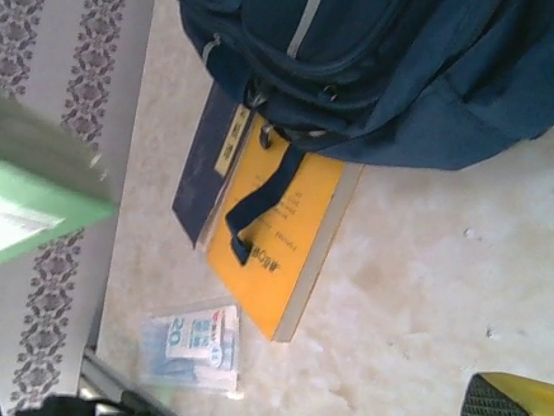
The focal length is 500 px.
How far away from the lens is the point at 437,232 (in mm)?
308

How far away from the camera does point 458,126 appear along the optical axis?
0.823ft

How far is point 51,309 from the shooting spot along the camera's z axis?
774 mm

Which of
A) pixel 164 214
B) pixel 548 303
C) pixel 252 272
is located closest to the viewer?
pixel 548 303

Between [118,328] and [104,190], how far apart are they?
589mm

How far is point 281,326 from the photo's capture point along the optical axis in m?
0.388

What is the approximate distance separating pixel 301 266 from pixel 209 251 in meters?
0.146

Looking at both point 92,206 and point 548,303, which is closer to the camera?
point 92,206

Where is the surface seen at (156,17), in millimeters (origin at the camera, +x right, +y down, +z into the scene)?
(-200, -317, 814)

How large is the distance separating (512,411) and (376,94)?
0.223m

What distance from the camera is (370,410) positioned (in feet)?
1.052

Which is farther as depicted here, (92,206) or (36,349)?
(36,349)

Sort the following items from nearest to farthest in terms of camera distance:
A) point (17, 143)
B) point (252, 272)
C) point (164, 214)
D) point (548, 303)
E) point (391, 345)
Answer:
point (17, 143), point (548, 303), point (391, 345), point (252, 272), point (164, 214)

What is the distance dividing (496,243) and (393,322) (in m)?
0.081

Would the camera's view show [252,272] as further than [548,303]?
Yes

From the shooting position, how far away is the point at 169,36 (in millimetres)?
745

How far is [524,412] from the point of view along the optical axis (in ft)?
0.259

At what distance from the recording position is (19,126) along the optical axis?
5.57 inches

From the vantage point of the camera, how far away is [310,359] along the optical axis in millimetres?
373

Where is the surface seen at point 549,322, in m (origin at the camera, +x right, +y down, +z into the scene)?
(0.129, 0.054, 0.248)

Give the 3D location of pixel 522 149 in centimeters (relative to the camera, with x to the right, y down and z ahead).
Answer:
(12.9, -3.1, 27.5)

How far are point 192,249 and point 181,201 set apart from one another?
0.206ft

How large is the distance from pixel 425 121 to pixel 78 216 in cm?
17.8
